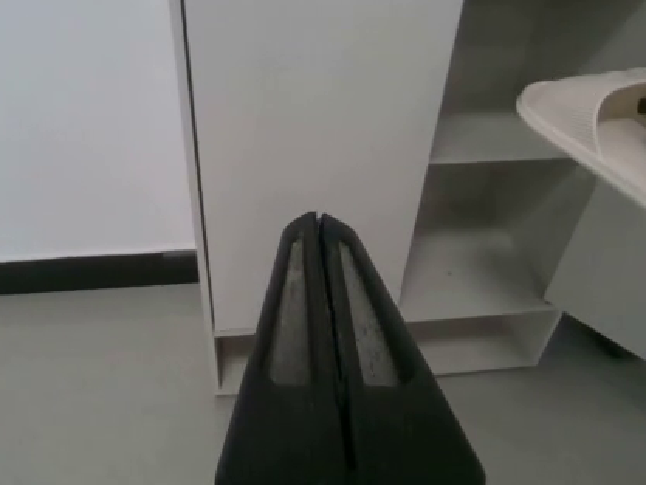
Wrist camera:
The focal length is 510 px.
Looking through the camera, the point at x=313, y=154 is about 0.537m away.
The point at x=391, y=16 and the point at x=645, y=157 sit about 0.241m from each other.
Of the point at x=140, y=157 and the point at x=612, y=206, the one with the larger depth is the point at x=140, y=157.
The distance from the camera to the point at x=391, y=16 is 0.473m.
